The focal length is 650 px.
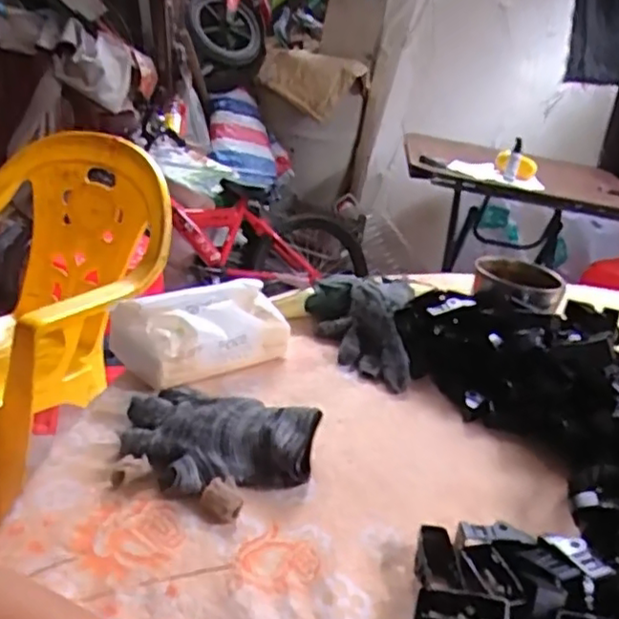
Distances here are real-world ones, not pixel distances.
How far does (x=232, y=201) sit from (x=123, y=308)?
179.5 centimetres

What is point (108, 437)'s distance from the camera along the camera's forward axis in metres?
0.48

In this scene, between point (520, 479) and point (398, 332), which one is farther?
point (398, 332)

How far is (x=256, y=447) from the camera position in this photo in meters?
0.46

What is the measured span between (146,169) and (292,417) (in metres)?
0.90

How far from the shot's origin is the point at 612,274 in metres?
2.00

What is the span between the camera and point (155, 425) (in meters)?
0.47

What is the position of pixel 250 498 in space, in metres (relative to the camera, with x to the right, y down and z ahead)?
(-0.040, 0.128, 0.441)

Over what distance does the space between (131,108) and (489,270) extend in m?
1.54

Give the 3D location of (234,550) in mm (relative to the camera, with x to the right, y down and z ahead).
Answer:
(-46, 147, 397)

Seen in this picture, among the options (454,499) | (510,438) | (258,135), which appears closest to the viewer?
(454,499)

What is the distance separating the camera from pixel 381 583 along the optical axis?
392 mm

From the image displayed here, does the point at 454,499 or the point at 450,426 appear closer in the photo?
the point at 454,499

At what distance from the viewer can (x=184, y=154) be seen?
222.6 centimetres

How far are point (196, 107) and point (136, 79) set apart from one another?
72.7cm

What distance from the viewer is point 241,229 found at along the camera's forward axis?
239.6cm

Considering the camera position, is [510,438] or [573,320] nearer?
[510,438]

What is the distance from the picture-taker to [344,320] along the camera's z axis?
0.68m

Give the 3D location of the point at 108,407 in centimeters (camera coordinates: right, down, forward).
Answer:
(-15.8, 7.7, 51.1)

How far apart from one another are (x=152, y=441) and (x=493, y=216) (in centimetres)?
257.6

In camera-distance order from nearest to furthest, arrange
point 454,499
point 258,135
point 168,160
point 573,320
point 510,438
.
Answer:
point 454,499 → point 510,438 → point 573,320 → point 168,160 → point 258,135

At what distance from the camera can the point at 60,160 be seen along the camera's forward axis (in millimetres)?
1328

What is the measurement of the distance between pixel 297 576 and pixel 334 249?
2208 mm
